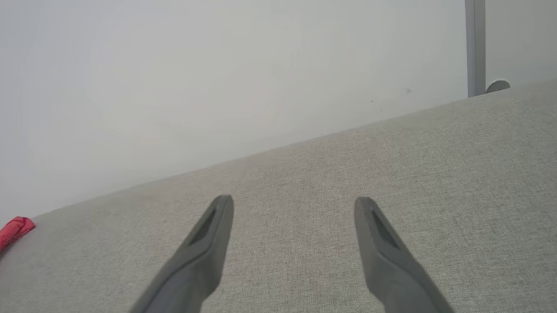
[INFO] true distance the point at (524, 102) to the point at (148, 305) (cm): 40.3
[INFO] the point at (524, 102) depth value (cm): 32.4
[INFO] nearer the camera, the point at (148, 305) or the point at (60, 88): point at (148, 305)
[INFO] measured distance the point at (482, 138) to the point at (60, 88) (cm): 69.4
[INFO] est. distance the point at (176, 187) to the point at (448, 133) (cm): 35.2
